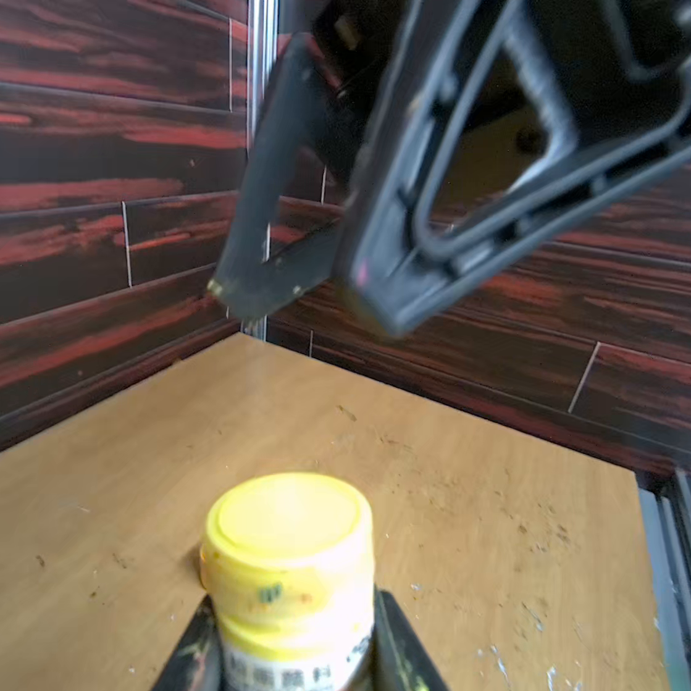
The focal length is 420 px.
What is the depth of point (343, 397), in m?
0.677
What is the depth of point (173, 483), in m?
0.487
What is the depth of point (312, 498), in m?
0.083
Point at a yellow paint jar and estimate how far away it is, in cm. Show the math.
Pixel: (289, 544)
Endpoints: (213, 602), (372, 602)
Size in pixels = 372 - 213 = 159 px
Real size ~ 2.9 cm
Depth = focal length * real size / size in pixels = 420 * 2.9 / 159 = 7.7 cm
